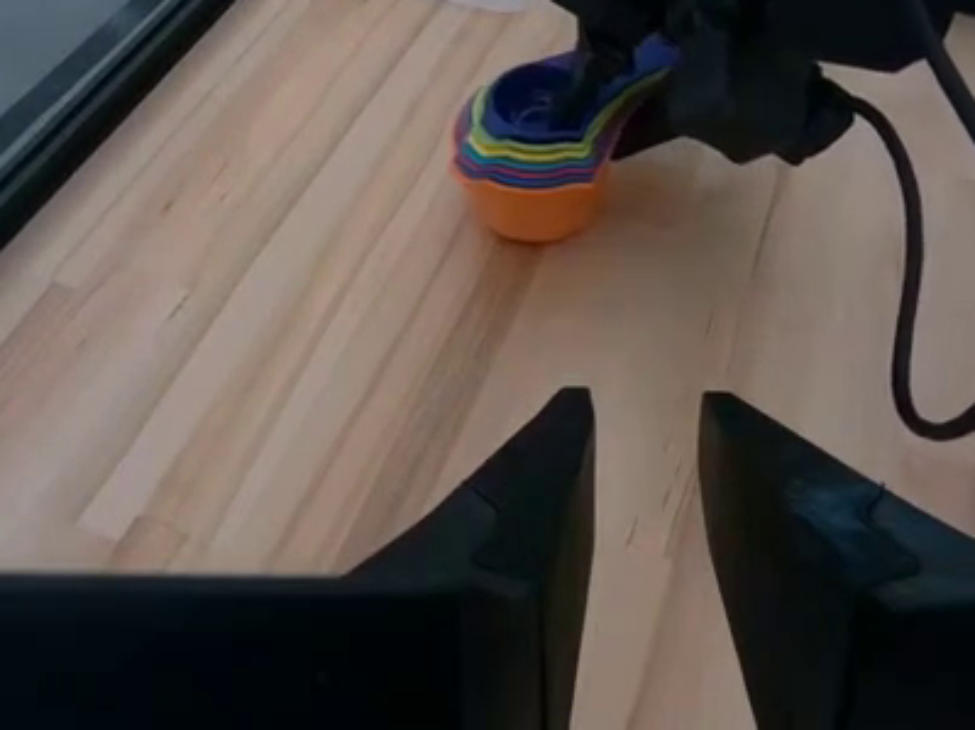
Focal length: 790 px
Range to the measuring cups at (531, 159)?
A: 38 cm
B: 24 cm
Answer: A
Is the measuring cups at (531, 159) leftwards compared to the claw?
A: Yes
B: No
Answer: A
